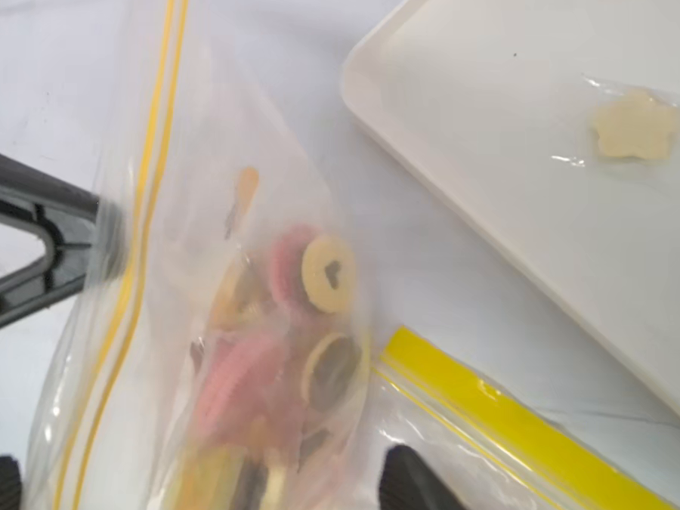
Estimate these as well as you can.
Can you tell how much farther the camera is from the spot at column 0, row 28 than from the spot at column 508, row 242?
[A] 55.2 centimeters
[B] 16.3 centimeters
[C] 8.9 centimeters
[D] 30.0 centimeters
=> [B] 16.3 centimeters
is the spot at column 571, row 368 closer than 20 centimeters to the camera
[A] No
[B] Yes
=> [A] No
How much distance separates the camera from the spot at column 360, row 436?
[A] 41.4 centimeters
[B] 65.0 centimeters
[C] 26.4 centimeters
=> [C] 26.4 centimeters
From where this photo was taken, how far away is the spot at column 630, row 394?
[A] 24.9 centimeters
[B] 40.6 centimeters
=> [A] 24.9 centimeters
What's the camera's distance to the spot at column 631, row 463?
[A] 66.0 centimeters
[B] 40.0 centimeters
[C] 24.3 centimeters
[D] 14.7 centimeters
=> [C] 24.3 centimeters
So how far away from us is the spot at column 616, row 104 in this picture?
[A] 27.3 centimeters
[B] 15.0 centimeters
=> [A] 27.3 centimeters
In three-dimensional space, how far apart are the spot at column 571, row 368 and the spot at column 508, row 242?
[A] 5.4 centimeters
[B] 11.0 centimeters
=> [A] 5.4 centimeters
